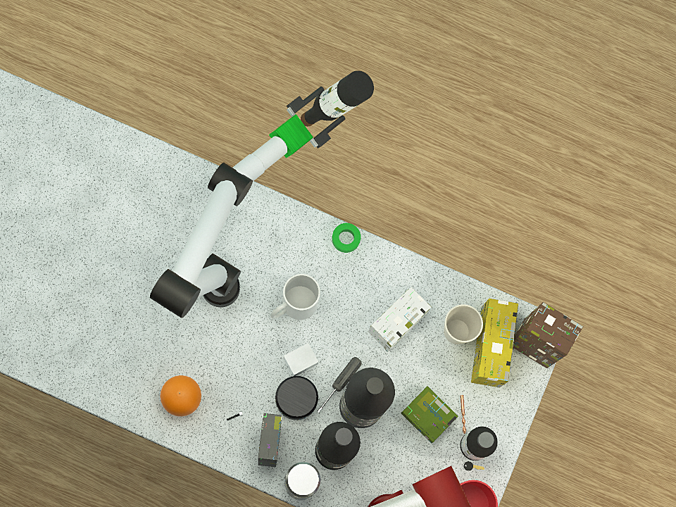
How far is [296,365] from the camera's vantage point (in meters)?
2.51

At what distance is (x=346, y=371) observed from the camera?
2.52 meters

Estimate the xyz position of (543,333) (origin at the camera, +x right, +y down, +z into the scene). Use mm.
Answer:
(394, 153, 2407)

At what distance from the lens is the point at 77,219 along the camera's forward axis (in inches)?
101.74

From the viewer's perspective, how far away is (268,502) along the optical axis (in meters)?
3.17

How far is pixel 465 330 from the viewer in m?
2.58

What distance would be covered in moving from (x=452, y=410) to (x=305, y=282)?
391 mm

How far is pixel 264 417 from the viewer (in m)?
2.34

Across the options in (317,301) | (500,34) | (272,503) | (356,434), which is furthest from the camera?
(500,34)

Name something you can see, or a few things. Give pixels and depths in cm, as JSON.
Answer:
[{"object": "can", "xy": [296, 398], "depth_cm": 249.0}, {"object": "box", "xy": [399, 319], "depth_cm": 250.1}]

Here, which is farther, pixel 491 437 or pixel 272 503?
pixel 272 503

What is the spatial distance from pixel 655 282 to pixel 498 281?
0.43 meters

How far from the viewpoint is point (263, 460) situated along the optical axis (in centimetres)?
236.2

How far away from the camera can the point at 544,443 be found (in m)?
3.25

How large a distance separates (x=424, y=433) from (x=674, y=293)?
1156 mm

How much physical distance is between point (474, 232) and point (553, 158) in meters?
0.30

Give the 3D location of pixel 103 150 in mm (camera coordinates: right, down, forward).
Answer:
(-489, -215, 2622)

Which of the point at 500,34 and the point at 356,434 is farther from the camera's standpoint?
the point at 500,34
